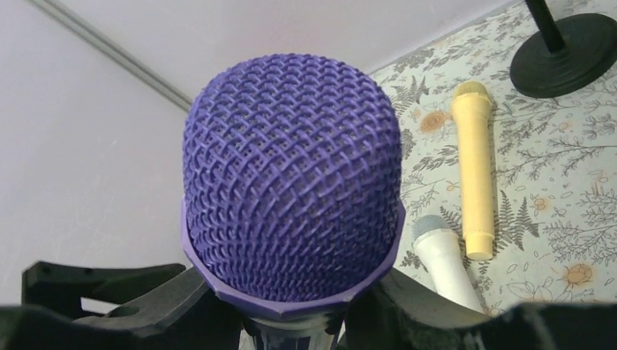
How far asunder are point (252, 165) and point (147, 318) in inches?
1.31

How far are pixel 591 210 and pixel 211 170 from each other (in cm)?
40.6

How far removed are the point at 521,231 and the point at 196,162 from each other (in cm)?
40.6

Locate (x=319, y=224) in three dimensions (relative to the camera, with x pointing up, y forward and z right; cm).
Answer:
(-0.8, 6.3, 0.2)

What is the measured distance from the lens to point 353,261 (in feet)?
0.231

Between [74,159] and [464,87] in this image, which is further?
[74,159]

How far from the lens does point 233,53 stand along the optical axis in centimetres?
83.9

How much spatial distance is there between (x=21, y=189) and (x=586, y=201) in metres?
0.898

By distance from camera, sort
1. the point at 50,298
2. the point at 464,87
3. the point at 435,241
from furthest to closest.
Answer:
the point at 464,87, the point at 435,241, the point at 50,298

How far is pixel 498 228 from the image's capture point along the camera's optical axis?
41.2 cm

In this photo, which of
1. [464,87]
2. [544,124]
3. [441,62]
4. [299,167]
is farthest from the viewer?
[441,62]

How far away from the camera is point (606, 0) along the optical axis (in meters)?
0.474

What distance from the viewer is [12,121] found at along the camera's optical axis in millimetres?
736

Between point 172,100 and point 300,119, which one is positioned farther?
point 172,100

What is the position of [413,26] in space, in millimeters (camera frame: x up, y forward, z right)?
(259, 688, 184)

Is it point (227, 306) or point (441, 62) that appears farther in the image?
point (441, 62)

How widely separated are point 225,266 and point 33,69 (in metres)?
0.935

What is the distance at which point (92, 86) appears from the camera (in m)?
0.861

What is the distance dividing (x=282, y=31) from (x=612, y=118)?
55.8 cm

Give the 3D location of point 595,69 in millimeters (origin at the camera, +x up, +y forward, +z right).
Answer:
(113, 423, 307)

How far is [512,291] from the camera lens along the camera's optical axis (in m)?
0.367

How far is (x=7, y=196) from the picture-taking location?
2.302ft

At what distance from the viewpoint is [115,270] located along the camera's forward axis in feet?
1.080
